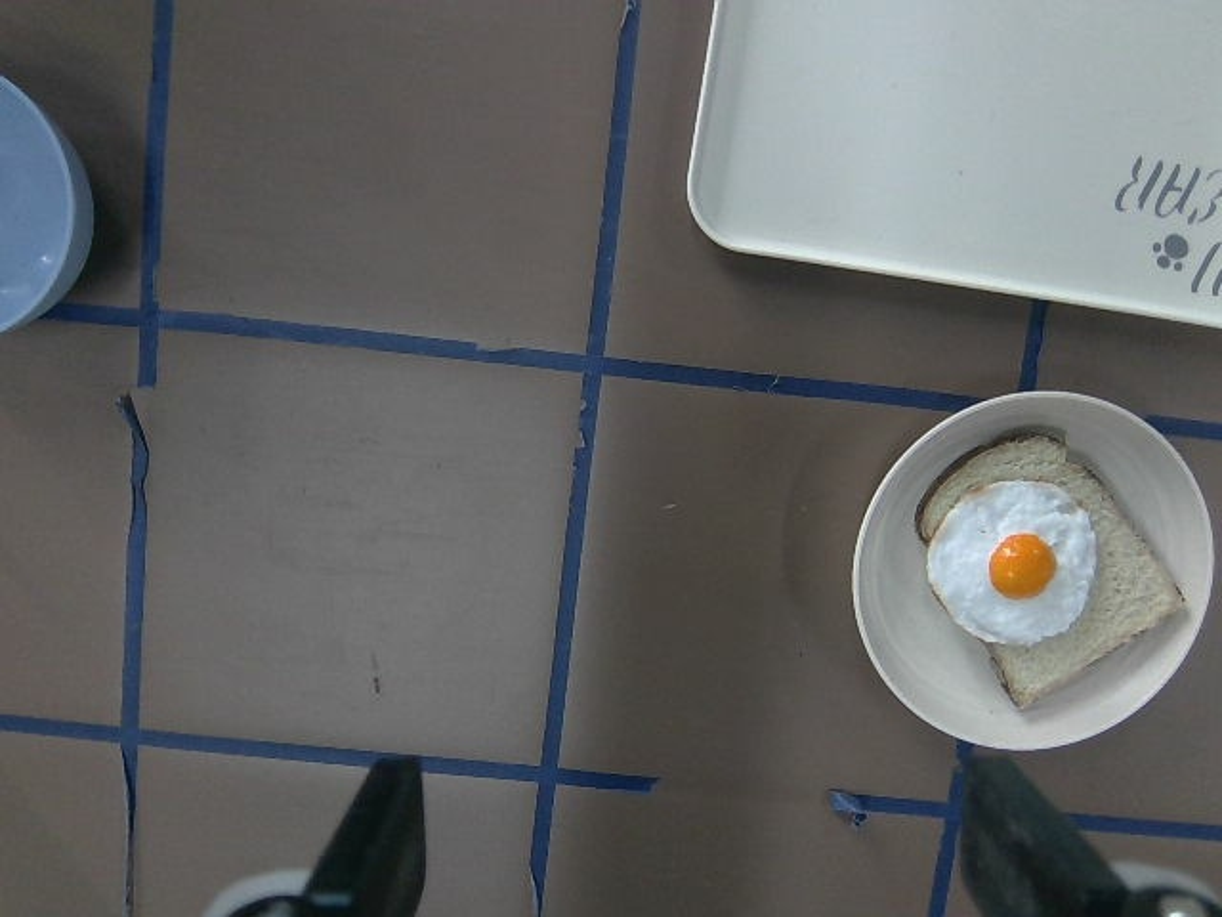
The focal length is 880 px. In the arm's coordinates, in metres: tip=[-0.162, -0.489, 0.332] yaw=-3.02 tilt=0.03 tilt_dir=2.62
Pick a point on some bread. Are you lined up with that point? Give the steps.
Bread: pixel (1135, 597)
Going straight down, the gripper lands at: (626, 491)
Gap right in the image ≈ 0.280 m
Gap up in the image ≈ -0.060 m
Image right, in the arm's axes = (cos(yaw), sin(yaw)) = (cos(-3.02), sin(-3.02)) = (-0.993, -0.121)
Image up, in the arm's axes = (-sin(yaw), cos(yaw)) = (0.121, -0.993)
Move = gap right · image right + gap up · image up = 0.280 · (-0.993, -0.121) + (-0.060) · (0.121, -0.993) = (-0.285, 0.026) m
New position = tip + move = (-0.162, -0.489) + (-0.285, 0.026) = (-0.447, -0.463) m
Length of the move = √((-0.285)² + 0.026²) = 0.286 m
Lined up (within 0.02 m)? 0.286 ≥ 0.02, so no
